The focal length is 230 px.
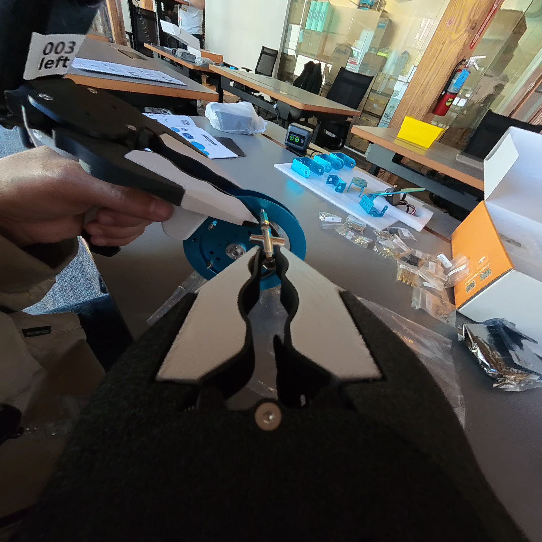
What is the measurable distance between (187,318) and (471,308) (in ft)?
1.259

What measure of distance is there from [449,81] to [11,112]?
2.926 metres

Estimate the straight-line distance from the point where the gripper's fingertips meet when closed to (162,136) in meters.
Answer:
0.131

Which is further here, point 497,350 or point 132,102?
point 132,102

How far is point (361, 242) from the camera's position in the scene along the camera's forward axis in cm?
40.5

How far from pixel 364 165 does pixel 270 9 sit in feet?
11.741

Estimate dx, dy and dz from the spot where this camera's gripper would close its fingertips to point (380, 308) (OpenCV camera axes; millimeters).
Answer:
(143, 65, 144)

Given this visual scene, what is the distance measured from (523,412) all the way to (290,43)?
6034 mm

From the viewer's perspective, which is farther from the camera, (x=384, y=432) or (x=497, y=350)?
(x=497, y=350)

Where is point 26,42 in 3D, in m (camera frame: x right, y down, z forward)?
(-0.128, -0.120, 0.119)

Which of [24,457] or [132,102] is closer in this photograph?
[24,457]

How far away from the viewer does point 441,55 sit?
1871mm

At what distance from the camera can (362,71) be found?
3666 mm

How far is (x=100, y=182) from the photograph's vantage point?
0.510ft

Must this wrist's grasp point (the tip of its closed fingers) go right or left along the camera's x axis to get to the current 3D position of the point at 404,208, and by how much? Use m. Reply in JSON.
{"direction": "right", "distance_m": 0.322}

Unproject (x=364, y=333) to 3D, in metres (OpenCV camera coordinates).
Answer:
(0.031, 0.021, 0.076)

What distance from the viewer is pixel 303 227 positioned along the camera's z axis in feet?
1.317

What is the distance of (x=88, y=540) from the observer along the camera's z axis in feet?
0.119

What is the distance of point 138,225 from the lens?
0.209 meters

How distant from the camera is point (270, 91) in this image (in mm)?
1628

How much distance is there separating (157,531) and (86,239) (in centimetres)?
24.0

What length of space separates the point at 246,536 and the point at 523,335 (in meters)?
0.377

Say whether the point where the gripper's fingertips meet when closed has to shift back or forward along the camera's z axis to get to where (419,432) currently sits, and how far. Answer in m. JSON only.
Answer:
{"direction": "back", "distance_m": 0.100}

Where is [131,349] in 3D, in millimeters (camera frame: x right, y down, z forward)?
(-44, 25, 71)

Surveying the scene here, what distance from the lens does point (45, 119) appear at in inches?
5.26

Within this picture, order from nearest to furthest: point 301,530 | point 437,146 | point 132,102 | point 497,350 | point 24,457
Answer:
point 301,530 < point 24,457 < point 497,350 < point 132,102 < point 437,146

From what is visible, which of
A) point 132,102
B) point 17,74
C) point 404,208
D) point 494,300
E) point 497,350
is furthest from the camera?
point 132,102
